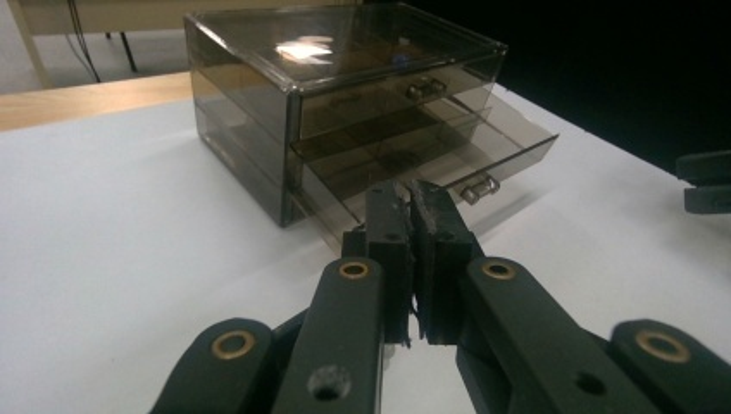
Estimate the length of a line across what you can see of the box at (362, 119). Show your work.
Real size ≈ 27.8 cm
Endpoints: (199, 130), (512, 109)
Apparent size = √((512 − 199)² + (130 − 109)²) = 314 px
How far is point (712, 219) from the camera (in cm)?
37.8
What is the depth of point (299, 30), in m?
0.282
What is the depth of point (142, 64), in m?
1.741
